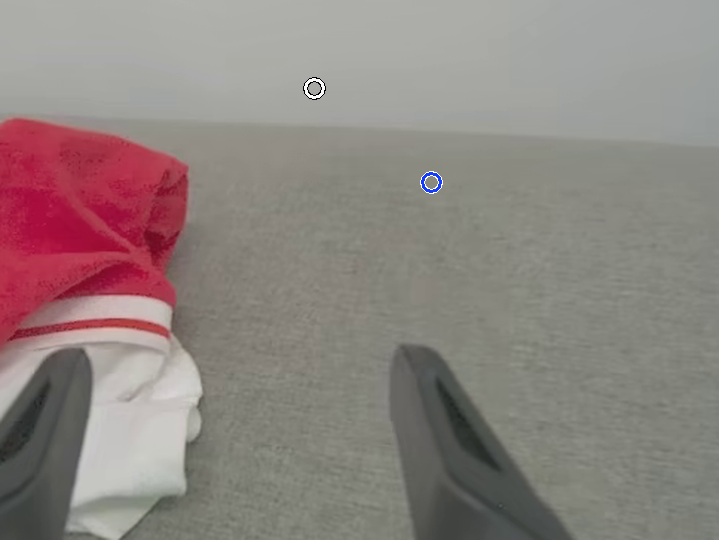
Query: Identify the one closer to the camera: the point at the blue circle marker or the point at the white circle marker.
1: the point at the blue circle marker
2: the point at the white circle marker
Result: 1
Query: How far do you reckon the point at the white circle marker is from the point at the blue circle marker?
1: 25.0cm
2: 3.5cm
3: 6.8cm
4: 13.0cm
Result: 1
